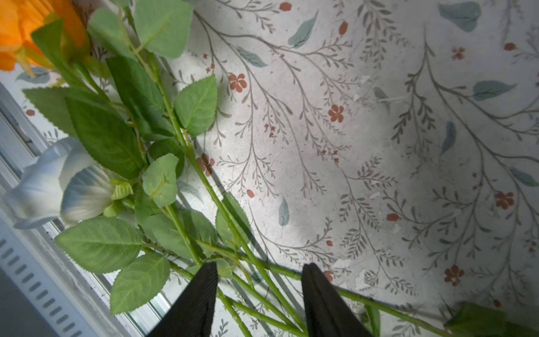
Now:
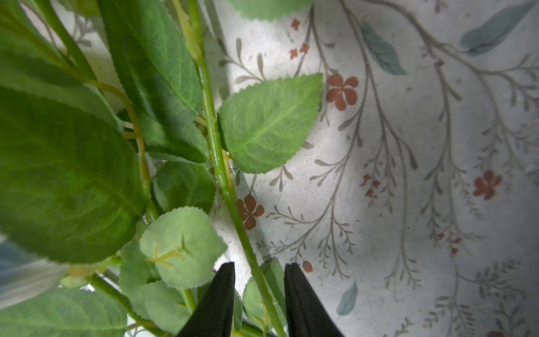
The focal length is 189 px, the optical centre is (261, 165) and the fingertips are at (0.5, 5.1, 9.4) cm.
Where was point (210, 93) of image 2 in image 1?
[167, 97]
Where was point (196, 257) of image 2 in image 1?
[171, 182]
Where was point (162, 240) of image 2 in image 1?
[154, 180]
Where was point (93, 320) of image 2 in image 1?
[122, 237]
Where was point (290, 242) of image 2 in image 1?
[235, 178]
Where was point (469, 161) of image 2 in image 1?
[320, 102]
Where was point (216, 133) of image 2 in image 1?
[174, 116]
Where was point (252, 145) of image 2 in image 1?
[193, 118]
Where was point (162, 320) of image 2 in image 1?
[163, 240]
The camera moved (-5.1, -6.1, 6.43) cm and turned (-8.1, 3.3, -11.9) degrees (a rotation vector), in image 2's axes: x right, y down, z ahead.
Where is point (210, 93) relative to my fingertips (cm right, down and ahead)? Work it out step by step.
Same point in image 1: (167, 97)
Lens distortion: small, but non-square pixels can throw off triangulation
Depth by eye: about 7.7 cm
Right of the camera: about -2.1 cm
Down from the camera: about -2.7 cm
From the fingertips = (right, down, depth) - fingertips = (-2.1, -2.7, 7.7) - (0.5, 5.1, 9.4) = (-2.6, -7.8, -1.7) cm
Between the fingers? no
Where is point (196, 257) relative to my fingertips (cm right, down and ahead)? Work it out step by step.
Same point in image 1: (171, 182)
Lens distortion: small
Corrected for the turn = (171, 182) rotated by (8.1, -3.3, 11.9) degrees = (158, 135)
Parallax in y = 135 - 257 = -122 px
Pixels from centre = 135 - 165 = -30 px
Depth = (focal length * move down - pixels from centre * move ahead) / parallax = (189 * (-6.1) - (-30) * 6.43) / (-122) = (-1152.9 - (-192.9)) / (-122) = -960 / (-122) = 7.9 cm
Right of the camera: about -2.7 cm
Down from the camera: about 3.6 cm
From the fingertips = (right, down, depth) - fingertips = (-2.7, 3.6, 7.9) - (0.5, 5.1, 9.4) = (-3.2, -1.5, -1.5) cm
Between the fingers? no
